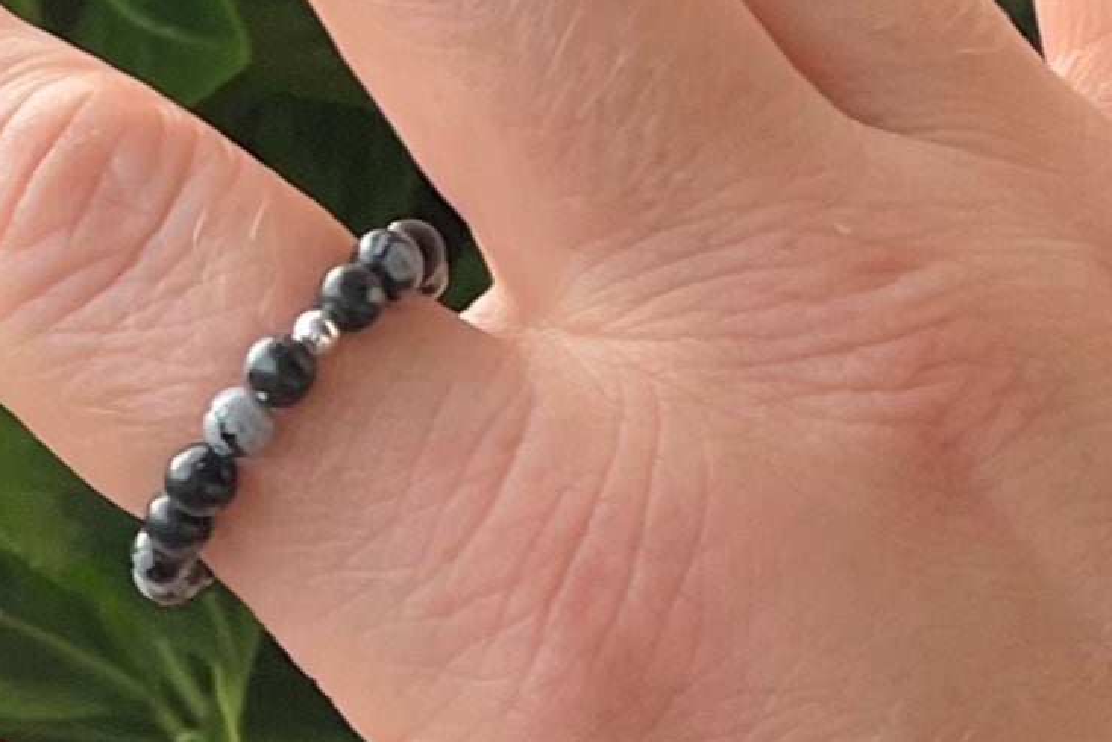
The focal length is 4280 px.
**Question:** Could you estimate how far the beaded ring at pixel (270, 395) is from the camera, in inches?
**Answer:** 8.1 inches.

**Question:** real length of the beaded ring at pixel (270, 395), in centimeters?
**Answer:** 2.2 centimeters.

